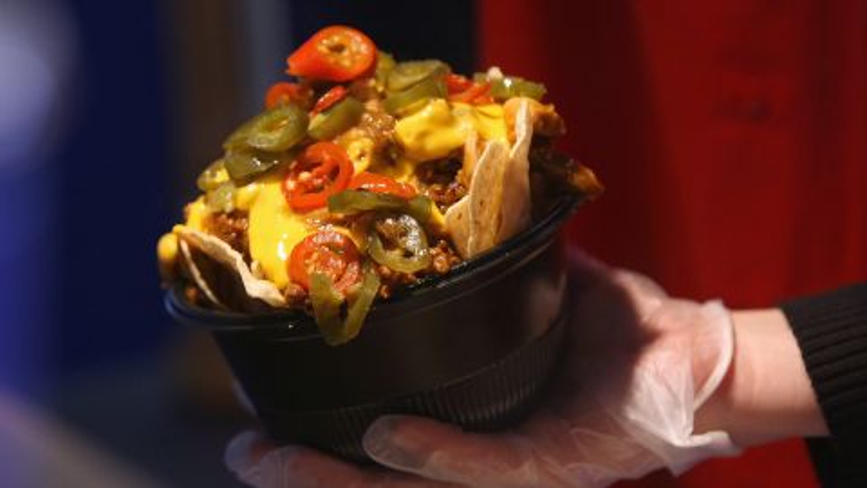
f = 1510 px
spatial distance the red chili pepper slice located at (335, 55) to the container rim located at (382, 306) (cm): 11.3
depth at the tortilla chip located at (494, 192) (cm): 53.0
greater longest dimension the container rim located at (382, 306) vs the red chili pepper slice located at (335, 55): container rim
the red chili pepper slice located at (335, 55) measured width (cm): 2.1
